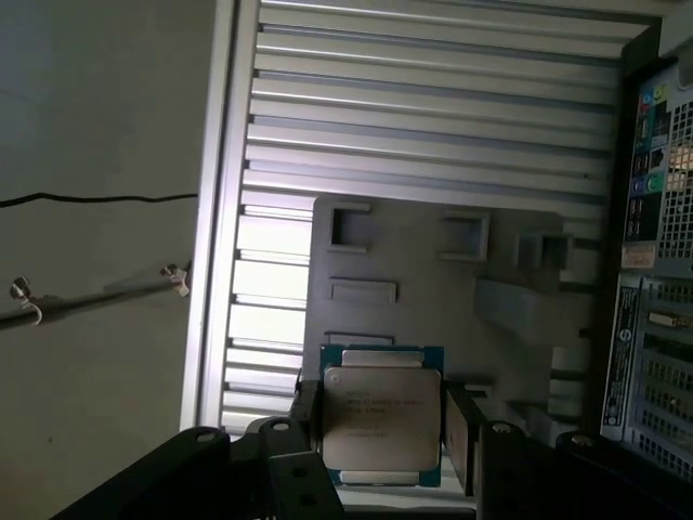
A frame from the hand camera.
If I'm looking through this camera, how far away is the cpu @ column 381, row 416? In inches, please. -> About 6.1 in from the camera.
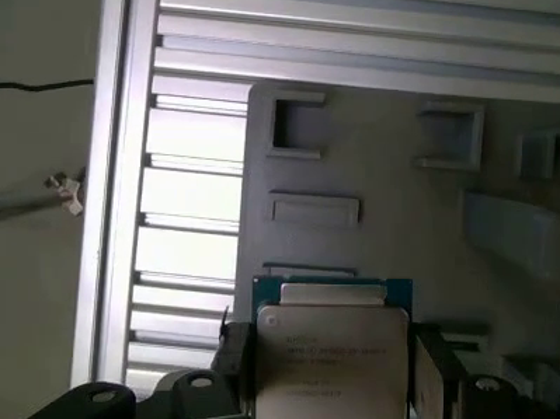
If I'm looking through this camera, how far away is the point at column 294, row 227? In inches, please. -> About 14.2 in from the camera.
